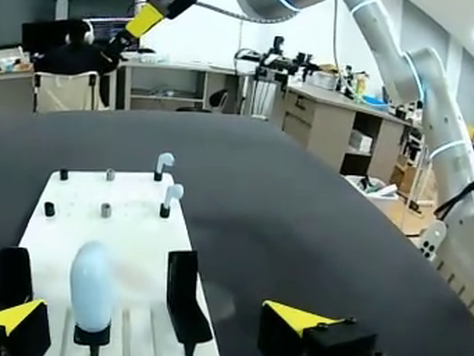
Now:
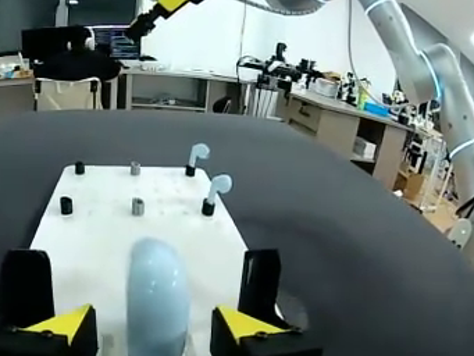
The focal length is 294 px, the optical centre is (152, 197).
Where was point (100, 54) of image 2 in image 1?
[99, 49]
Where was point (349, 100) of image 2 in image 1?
[347, 93]
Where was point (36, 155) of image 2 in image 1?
[29, 160]
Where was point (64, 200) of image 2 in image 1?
[48, 205]
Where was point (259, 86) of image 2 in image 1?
[256, 78]
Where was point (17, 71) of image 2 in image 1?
[17, 64]
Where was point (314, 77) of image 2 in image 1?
[311, 70]
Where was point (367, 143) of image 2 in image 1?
[363, 137]
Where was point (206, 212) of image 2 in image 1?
[163, 214]
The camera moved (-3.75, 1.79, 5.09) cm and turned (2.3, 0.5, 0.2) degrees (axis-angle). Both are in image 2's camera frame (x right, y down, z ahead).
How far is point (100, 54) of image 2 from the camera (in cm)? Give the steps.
Same point in image 1: (99, 49)
Lens distortion: too large to triangulate
Depth by eye ≈ 181.6 cm
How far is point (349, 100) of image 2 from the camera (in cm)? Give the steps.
Same point in image 1: (347, 93)
Lens distortion: too large to triangulate
Depth by eye ≈ 200.1 cm
